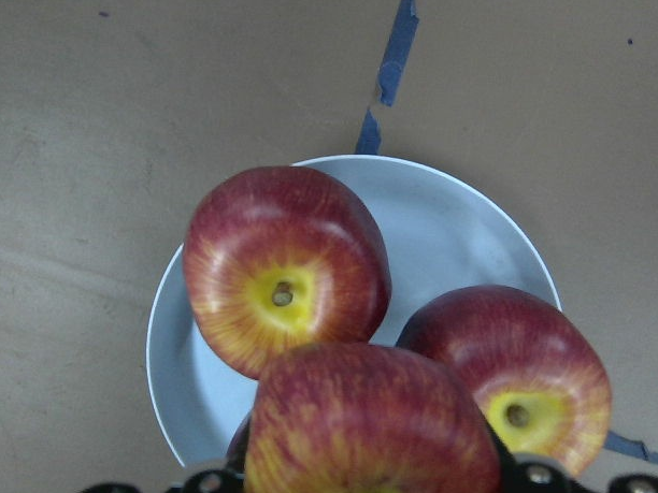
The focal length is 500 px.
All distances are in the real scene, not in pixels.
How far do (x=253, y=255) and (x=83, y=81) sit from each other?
0.131m

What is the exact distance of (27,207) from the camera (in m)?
0.231

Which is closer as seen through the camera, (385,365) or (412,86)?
(385,365)

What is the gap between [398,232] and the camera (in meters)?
0.226

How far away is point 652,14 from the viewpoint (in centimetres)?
21.1

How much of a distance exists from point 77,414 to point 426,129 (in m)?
0.218

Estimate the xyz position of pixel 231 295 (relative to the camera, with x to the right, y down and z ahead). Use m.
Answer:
(-0.031, 0.016, 0.160)

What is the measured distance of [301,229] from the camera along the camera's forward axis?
0.518 ft

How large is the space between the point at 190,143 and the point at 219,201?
72 mm

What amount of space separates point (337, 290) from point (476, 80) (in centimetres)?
12.0

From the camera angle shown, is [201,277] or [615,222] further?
[615,222]

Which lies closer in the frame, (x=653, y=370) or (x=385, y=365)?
(x=385, y=365)

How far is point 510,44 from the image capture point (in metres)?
0.215

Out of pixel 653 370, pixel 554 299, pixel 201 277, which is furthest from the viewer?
pixel 653 370

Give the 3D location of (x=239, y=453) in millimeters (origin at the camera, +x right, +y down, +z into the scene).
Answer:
(-23, 53, 126)

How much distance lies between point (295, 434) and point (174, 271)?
0.121m

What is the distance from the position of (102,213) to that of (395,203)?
13.5cm

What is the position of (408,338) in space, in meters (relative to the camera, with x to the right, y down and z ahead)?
(0.031, 0.036, 0.194)

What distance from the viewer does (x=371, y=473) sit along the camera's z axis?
0.368ft

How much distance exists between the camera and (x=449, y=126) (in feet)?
0.724

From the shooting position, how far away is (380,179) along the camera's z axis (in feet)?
0.695

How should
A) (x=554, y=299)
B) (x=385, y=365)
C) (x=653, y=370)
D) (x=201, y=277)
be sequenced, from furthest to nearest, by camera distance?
(x=653, y=370) → (x=554, y=299) → (x=201, y=277) → (x=385, y=365)

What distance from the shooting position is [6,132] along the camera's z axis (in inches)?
8.89
